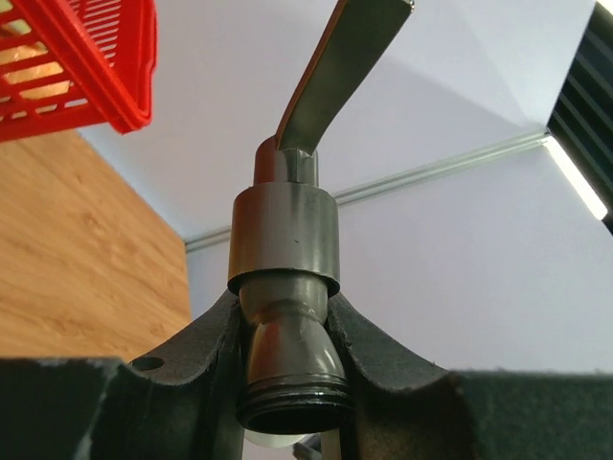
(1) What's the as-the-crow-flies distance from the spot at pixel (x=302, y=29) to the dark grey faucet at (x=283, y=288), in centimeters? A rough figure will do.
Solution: Roughly 65 cm.
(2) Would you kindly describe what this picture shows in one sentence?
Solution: A dark grey metal tap with a flat lever handle is seen close up between black gripper fingers, with a wood-grain surface, part of a red plastic basket and pale walls behind it.
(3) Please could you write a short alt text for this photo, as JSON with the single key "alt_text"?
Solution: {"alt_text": "Close-up of a dark grey metal tap between black gripper fingers, with a red plastic basket and a brown wood-grain surface to the left."}
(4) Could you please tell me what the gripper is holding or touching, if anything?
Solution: The gripper appears to be holding a dark grey metal tap between its black fingers.
